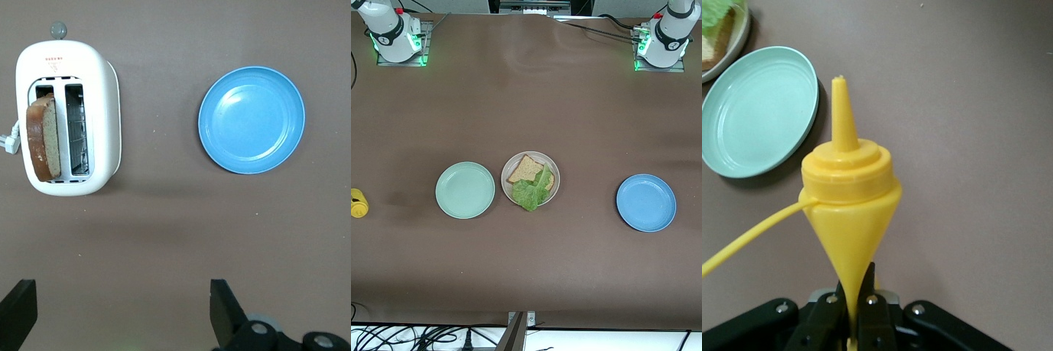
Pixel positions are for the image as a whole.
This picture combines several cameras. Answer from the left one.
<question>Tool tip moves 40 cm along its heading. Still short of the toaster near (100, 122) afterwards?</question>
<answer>No.</answer>
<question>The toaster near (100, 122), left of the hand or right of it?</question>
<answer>Left.</answer>
